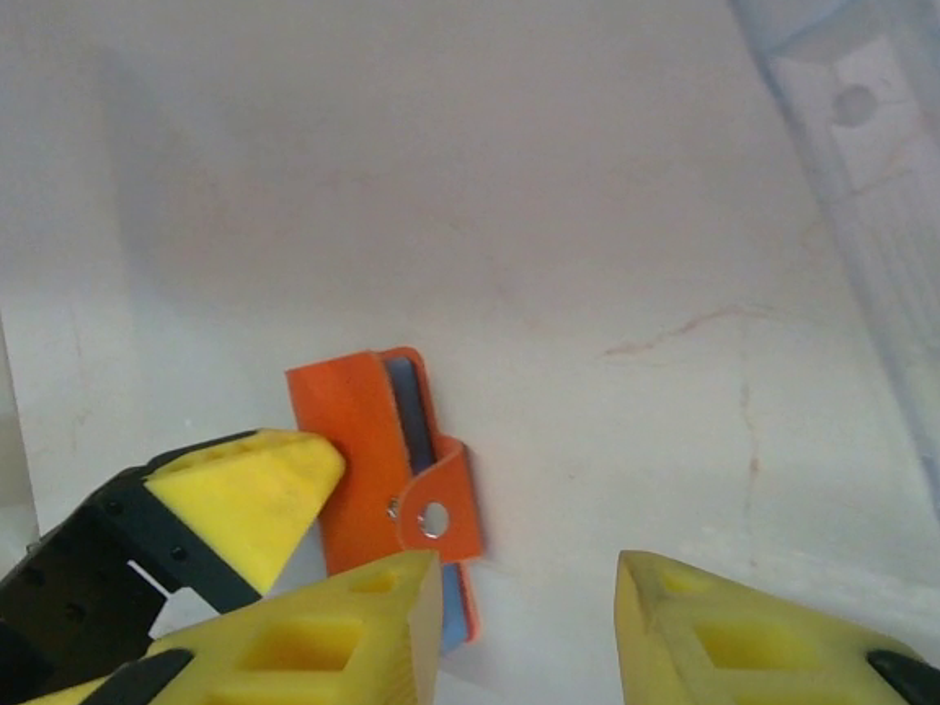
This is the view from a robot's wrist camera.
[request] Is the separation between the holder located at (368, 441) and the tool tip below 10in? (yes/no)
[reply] yes
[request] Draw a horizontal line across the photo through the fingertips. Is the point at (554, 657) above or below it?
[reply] below
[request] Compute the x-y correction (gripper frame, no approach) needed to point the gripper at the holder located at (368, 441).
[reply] left 2.0in / down 1.9in
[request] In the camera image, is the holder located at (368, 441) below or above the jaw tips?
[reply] above
